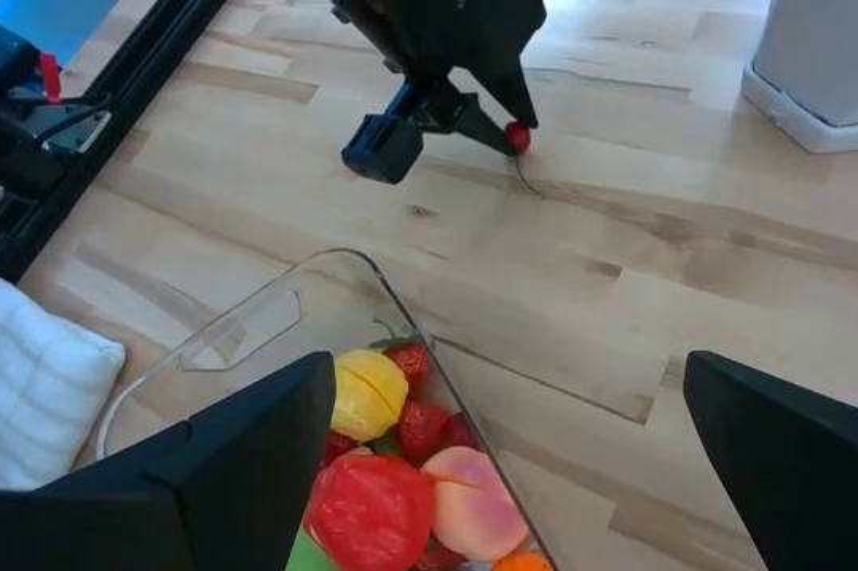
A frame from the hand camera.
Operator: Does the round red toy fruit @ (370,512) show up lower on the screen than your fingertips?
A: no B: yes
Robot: B
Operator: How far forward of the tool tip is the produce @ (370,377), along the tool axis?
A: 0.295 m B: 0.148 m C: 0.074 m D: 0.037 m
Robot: B
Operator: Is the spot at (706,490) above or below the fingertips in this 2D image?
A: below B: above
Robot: A
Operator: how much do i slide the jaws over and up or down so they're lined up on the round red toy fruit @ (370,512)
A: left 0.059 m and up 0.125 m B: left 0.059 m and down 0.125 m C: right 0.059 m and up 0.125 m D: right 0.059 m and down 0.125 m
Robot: B
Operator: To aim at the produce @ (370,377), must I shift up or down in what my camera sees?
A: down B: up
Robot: A
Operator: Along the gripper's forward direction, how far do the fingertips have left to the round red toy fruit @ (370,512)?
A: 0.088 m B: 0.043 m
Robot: A
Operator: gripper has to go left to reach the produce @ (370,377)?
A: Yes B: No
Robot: A
